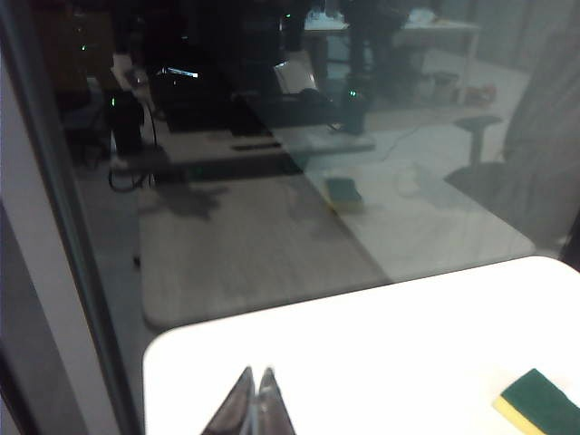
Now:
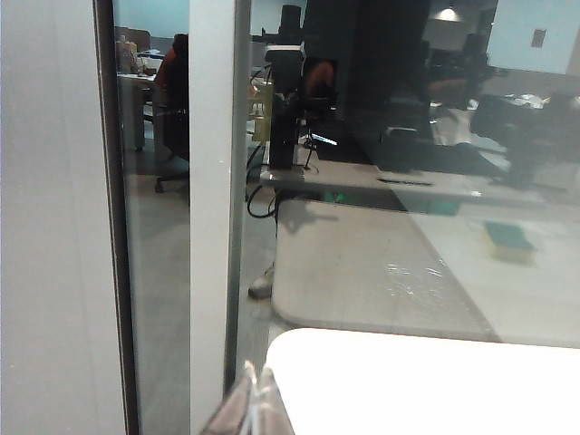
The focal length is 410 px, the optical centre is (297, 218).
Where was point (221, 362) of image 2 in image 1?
[103, 388]
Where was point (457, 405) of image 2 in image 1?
[299, 364]
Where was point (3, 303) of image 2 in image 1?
out of view
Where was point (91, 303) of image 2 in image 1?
out of view
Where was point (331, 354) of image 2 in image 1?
[200, 350]
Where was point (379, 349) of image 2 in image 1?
[240, 332]
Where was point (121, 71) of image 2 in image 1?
out of view
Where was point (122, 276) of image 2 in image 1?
out of view
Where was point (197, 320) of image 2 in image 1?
[70, 365]
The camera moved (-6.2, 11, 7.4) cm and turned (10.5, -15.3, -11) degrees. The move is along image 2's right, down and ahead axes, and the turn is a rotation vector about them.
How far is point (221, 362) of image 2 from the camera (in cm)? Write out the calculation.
In image 1: (103, 388)
Lens distortion: small
Corrected for the turn = (103, 388) rotated by (-10.5, 15.3, 11) degrees = (179, 431)
Shift in y = 431 − 362 = 69 px
Pixels from centre = 431 − 218 = 213 px
Depth = (focal length × move down − pixels from centre × move ahead) ÷ shift = (410 × 11 − 213 × 7.4) ÷ 69 = (4510 − 1576.2) ÷ 69 = 2933.8 ÷ 69 = 42.5 cm
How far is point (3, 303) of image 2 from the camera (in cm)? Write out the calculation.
In image 1: out of view, so can't triangulate
Depth by eye ≈ 43.4 cm
